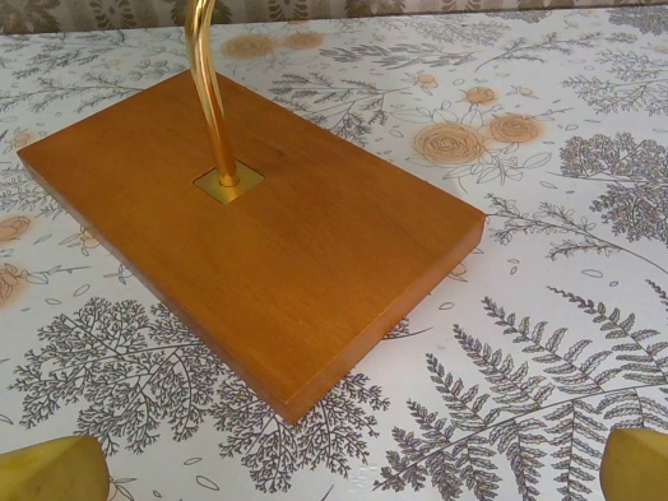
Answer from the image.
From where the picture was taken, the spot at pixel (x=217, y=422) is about 17.7 cm away.
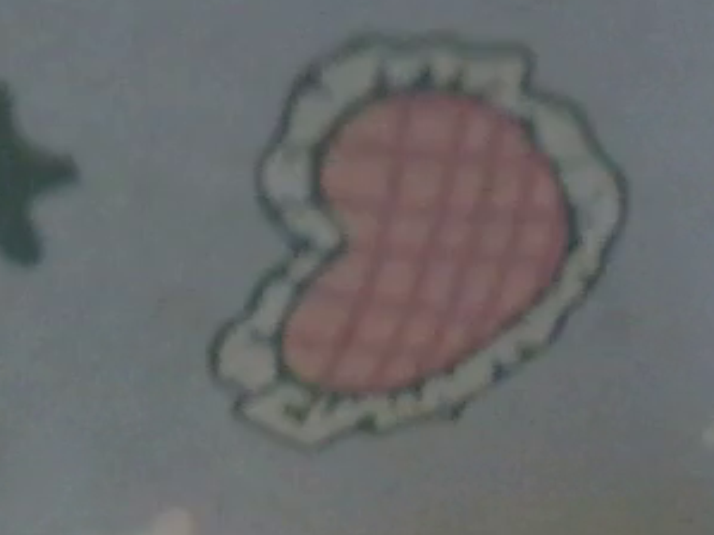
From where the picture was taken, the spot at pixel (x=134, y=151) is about 4.1 cm away.
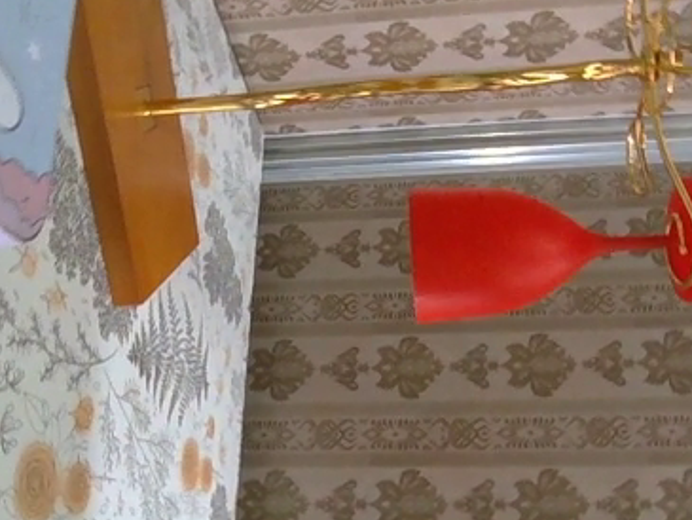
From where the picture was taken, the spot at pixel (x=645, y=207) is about 81.5 cm away.
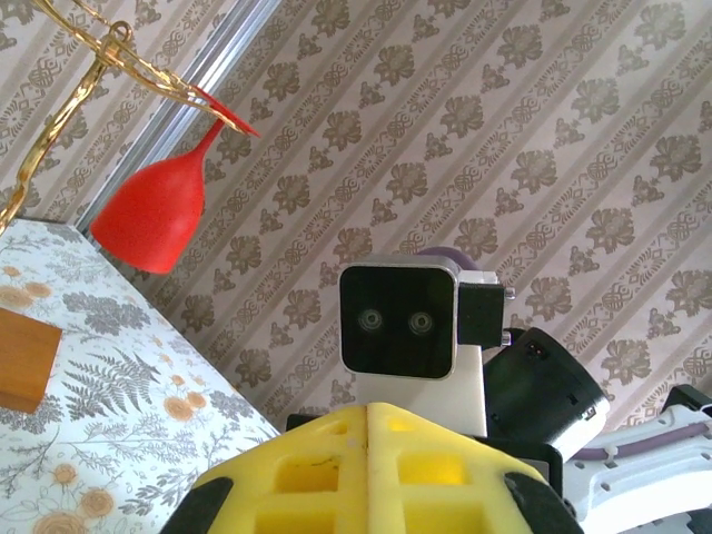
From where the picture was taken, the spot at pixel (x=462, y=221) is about 68.1 cm away.
